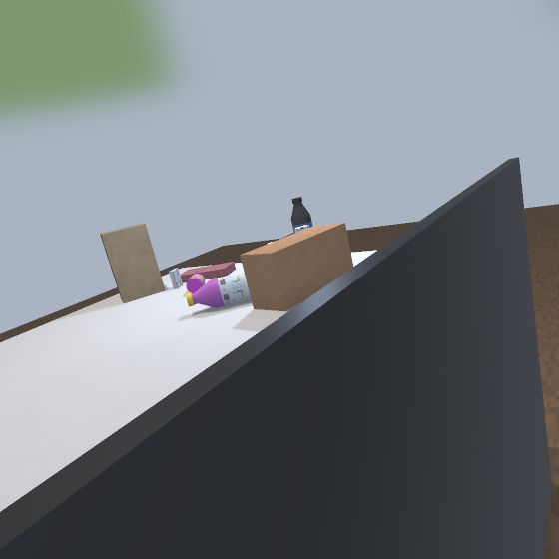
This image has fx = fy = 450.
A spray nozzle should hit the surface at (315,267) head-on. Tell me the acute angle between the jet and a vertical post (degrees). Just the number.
90

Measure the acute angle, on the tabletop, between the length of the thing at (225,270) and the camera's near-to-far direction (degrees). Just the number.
72

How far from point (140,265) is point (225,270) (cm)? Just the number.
25.1

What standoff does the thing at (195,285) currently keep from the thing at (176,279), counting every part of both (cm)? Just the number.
7.0

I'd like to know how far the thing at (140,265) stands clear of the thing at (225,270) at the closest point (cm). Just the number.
5.2

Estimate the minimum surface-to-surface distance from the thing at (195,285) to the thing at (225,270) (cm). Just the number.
7.0

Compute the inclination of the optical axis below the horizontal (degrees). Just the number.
13

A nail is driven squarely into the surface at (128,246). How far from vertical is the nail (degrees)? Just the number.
90

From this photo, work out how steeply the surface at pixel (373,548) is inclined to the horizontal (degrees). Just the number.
90

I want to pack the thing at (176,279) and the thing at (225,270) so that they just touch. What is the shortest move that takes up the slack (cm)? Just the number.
2.6

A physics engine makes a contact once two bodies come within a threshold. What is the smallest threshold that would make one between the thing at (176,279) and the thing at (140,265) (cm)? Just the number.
2.9

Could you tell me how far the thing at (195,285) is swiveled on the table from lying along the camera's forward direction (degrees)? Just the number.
2

